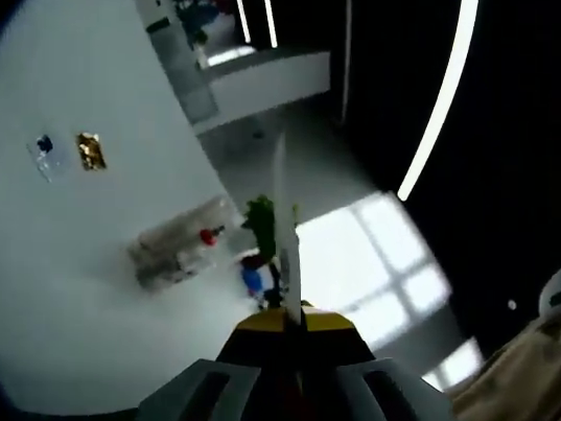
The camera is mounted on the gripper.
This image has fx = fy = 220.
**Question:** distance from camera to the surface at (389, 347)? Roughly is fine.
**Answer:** approximately 1.95 m

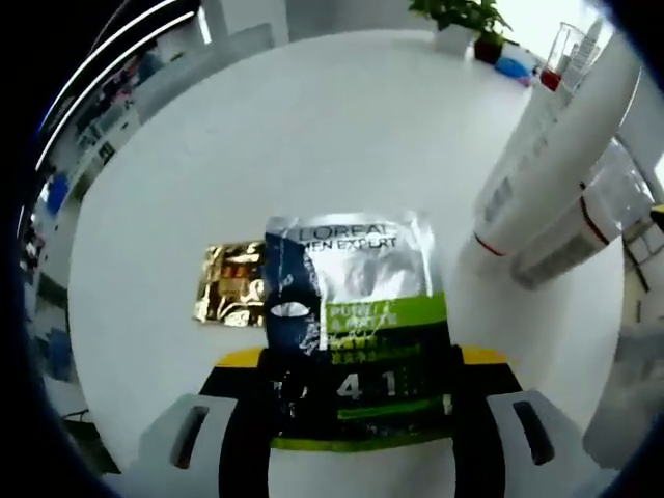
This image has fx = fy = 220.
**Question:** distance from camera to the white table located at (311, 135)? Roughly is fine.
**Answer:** approximately 0.21 m

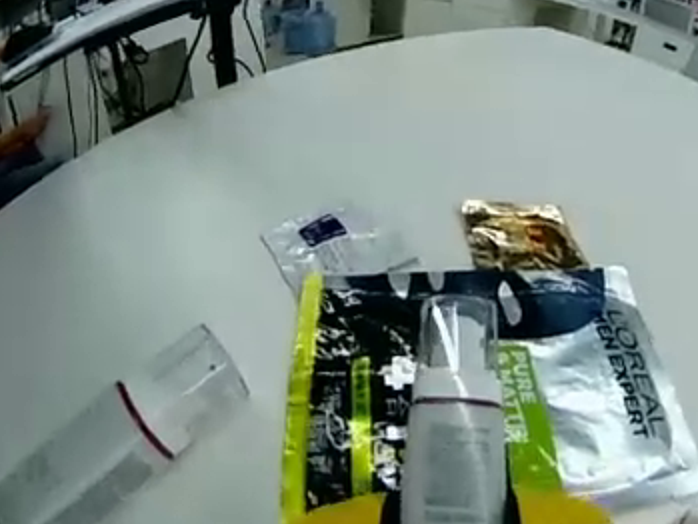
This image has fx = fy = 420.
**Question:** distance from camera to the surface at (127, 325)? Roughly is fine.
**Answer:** approximately 0.19 m

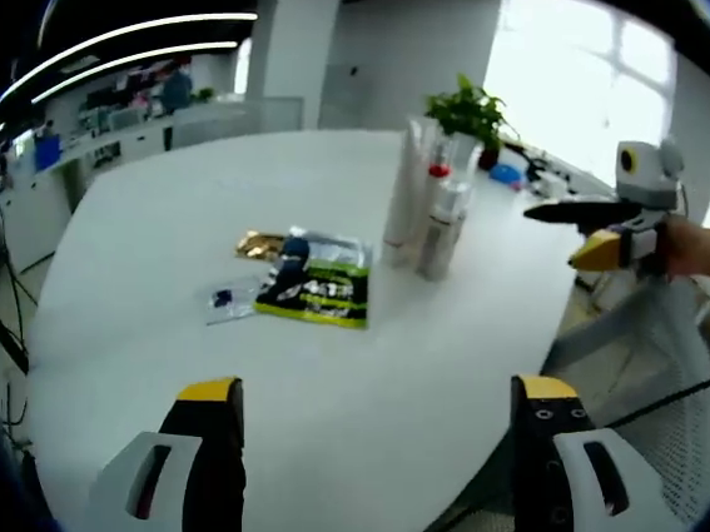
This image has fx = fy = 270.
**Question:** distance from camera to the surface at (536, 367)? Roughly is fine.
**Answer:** approximately 0.23 m

